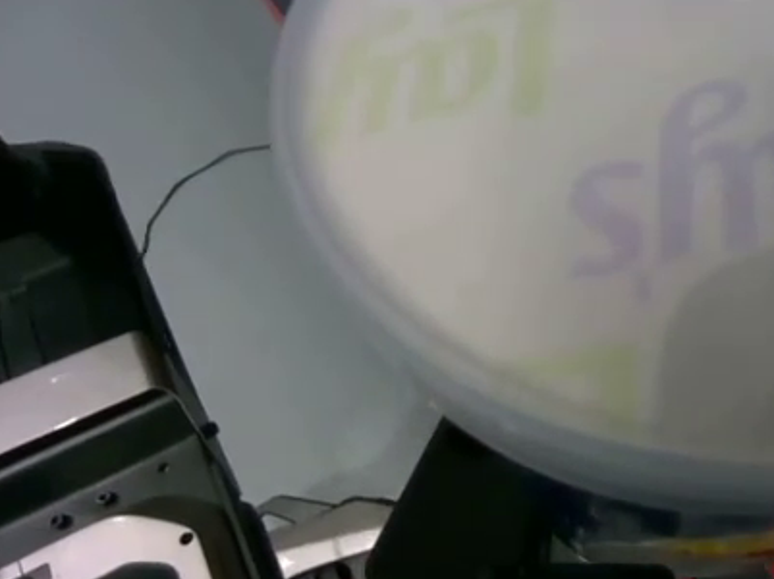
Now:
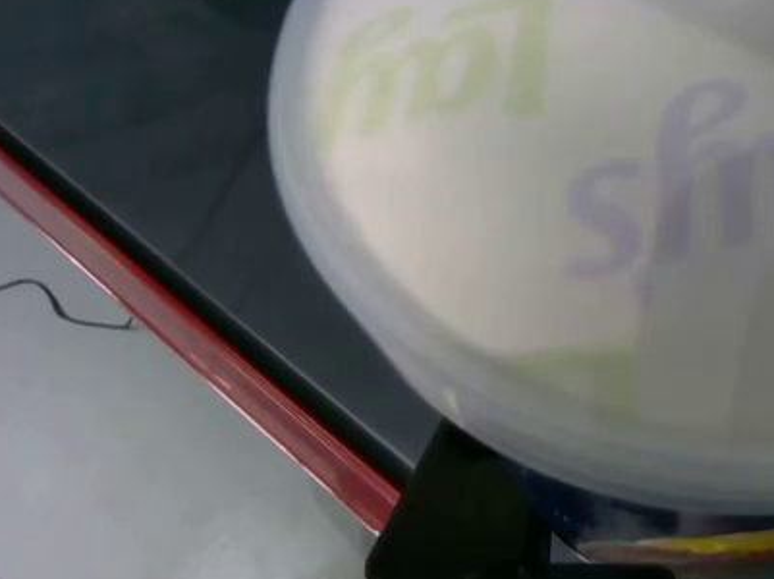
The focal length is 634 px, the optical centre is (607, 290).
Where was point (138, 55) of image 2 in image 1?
out of view
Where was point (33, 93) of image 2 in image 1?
out of view
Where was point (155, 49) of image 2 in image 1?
out of view
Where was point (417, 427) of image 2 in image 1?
out of view
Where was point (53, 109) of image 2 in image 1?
out of view
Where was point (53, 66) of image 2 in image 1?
out of view
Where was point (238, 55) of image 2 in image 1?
out of view
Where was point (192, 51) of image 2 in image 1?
out of view
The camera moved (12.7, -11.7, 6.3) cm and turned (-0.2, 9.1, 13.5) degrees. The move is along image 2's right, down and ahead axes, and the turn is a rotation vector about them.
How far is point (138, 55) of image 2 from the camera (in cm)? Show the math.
Match in image 1: out of view, so can't triangulate
Estimated depth ≈ 36.5 cm
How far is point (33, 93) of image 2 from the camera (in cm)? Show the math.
Match in image 1: out of view, so can't triangulate
Estimated depth ≈ 34.9 cm
